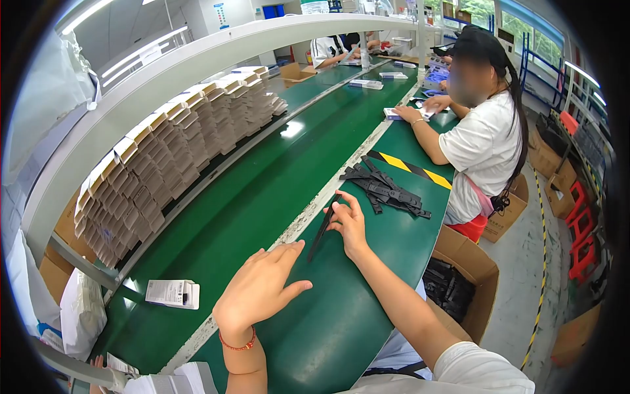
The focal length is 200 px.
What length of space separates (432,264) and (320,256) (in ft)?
2.615

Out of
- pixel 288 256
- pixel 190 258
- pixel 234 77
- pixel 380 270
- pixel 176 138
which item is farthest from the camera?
pixel 234 77

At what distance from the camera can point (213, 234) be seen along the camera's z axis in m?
0.581

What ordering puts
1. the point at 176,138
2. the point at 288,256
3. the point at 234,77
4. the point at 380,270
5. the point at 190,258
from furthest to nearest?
the point at 234,77
the point at 176,138
the point at 190,258
the point at 380,270
the point at 288,256

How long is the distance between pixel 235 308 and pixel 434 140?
0.681 metres

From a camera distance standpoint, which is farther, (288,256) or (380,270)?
(380,270)

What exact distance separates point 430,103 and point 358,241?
754 millimetres

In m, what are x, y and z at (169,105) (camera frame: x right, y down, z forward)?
(-0.546, -0.377, 0.575)

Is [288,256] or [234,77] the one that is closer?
[288,256]

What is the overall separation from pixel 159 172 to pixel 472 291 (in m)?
1.483

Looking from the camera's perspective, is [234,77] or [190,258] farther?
[234,77]

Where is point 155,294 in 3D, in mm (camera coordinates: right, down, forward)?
(-431, 258, 398)

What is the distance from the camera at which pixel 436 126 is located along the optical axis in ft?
2.408

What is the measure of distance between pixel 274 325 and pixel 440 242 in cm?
86.1

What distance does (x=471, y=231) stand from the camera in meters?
0.774

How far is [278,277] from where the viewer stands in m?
0.226

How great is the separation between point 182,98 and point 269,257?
2.342 ft

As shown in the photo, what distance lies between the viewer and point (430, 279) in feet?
2.853

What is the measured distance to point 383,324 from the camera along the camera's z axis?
32.2cm

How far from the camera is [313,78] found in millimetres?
1605

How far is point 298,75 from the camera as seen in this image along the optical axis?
8.679 ft

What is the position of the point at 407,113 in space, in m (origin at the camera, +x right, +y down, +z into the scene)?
(0.394, -0.357, 0.688)

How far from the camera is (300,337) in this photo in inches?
13.02
